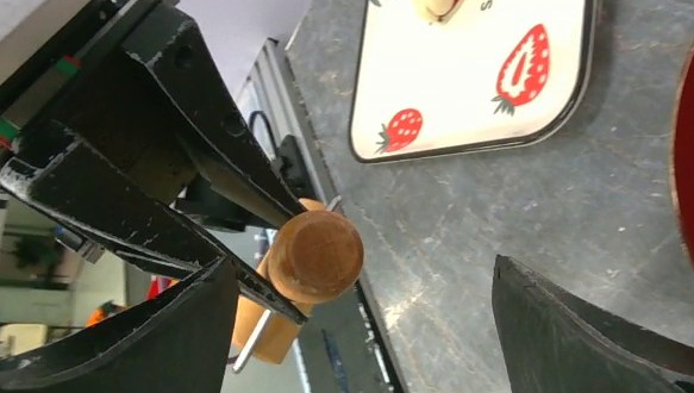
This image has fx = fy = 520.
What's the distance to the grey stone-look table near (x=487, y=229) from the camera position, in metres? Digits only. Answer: 0.380
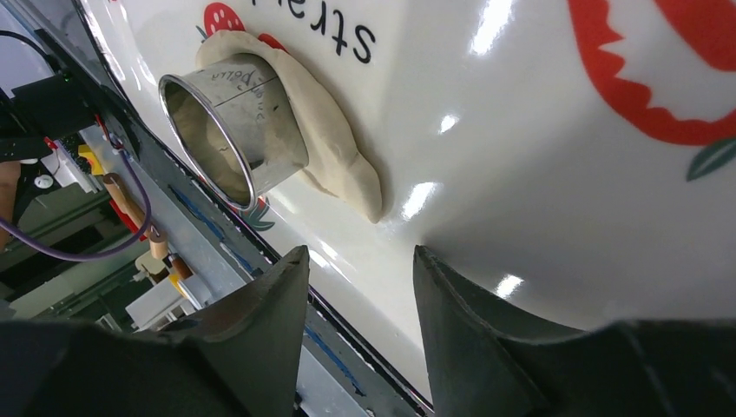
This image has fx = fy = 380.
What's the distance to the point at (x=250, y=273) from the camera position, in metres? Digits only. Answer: 0.382
